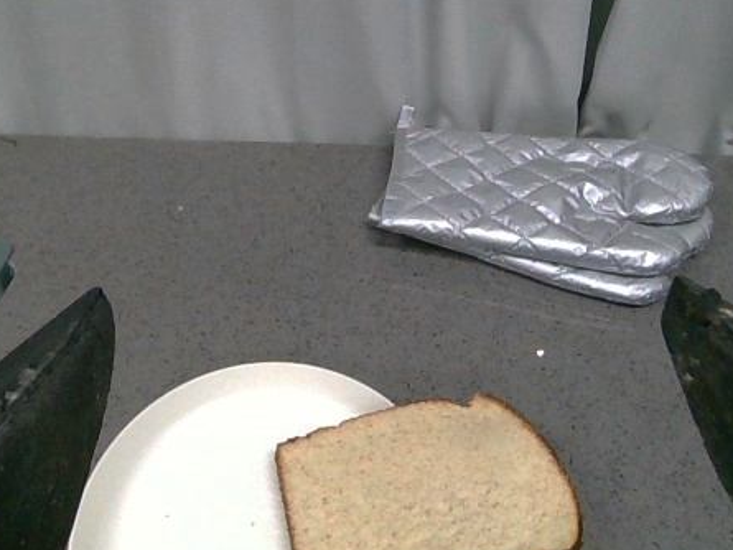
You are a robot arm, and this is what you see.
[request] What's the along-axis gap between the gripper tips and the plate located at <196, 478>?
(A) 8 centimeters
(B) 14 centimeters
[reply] (B)
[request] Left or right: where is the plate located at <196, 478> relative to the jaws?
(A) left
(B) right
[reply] (A)
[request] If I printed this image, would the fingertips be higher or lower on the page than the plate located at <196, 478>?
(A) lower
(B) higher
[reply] (B)
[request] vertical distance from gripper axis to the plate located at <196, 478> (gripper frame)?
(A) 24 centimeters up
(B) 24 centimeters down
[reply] (B)
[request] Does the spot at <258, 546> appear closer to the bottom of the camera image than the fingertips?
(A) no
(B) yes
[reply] (B)
